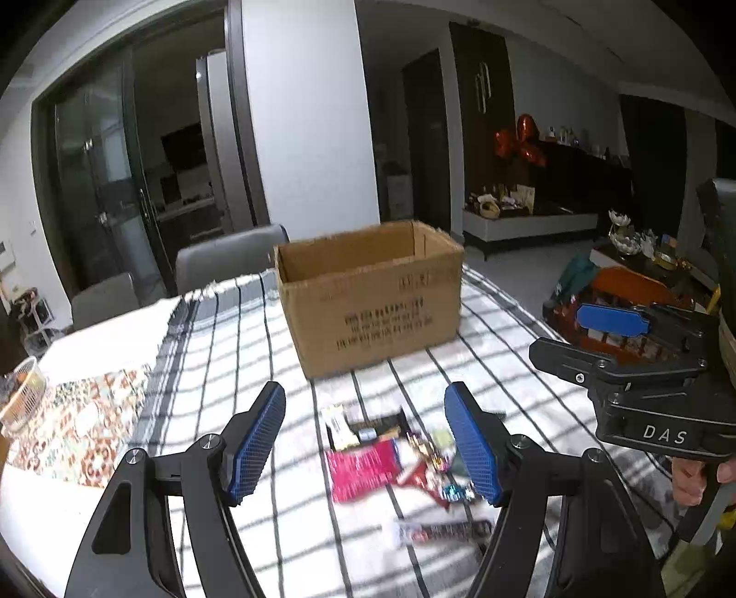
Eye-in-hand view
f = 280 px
Q: Compute the depth difference, the open cardboard box near x=372, y=294 minus the pink packet near x=361, y=467. [cm] Digits only.
A: 8.4
Q: Compute the depth difference, the spot at x=225, y=363 minus the spot at x=307, y=487. [cm] Digits only.
A: 17.7
Q: Compute the depth difference, the black-and-white checked tablecloth near x=221, y=349 minus the long wrapper near x=441, y=531. [cm] Digits only.
A: 27.4
Q: Compute the depth difference, the spot at x=419, y=191 minus the spot at x=261, y=153. [cm] Digits only.
A: 208.7
